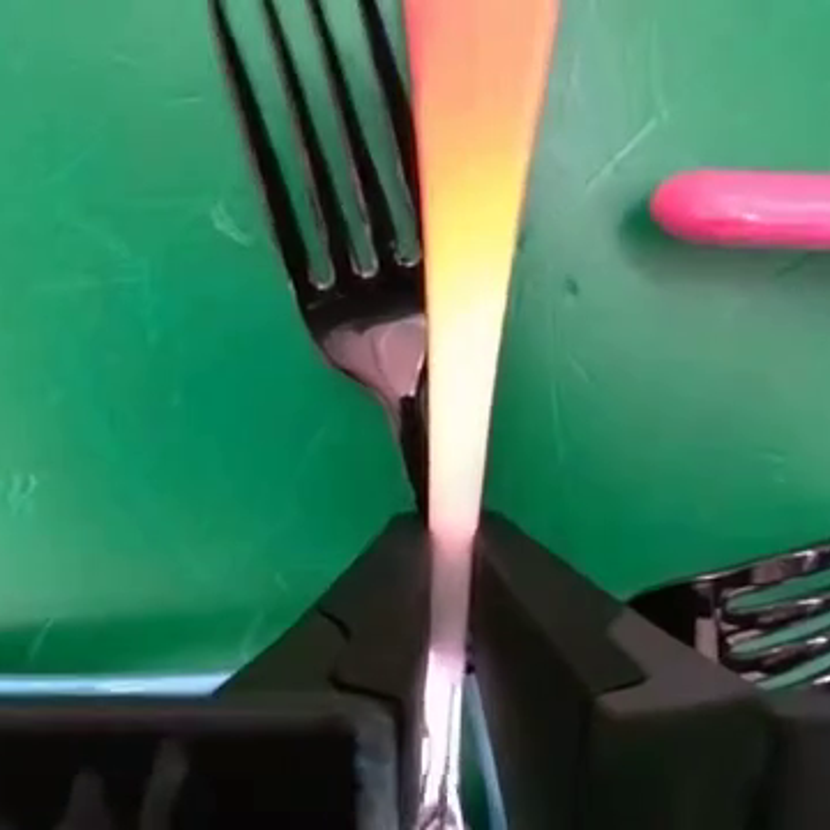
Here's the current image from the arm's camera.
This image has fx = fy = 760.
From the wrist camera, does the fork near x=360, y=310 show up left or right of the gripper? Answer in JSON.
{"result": "left"}
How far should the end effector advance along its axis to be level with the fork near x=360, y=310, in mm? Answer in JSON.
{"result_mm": 5}
